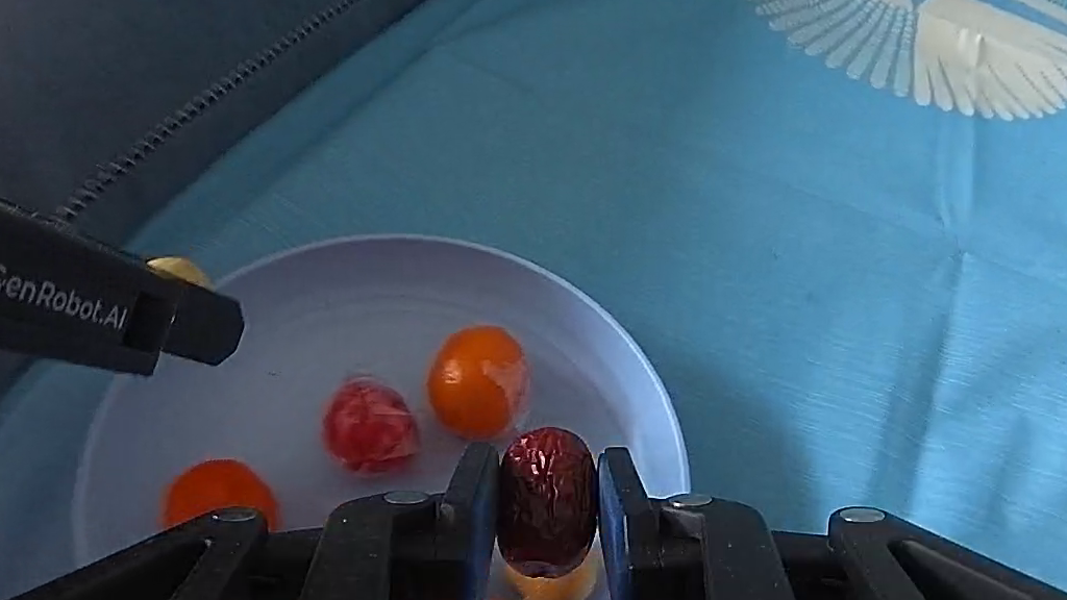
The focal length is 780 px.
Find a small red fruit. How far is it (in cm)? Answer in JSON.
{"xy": [368, 418], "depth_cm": 24.4}
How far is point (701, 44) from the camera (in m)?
0.442
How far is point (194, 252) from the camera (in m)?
0.315
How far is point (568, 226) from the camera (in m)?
0.341
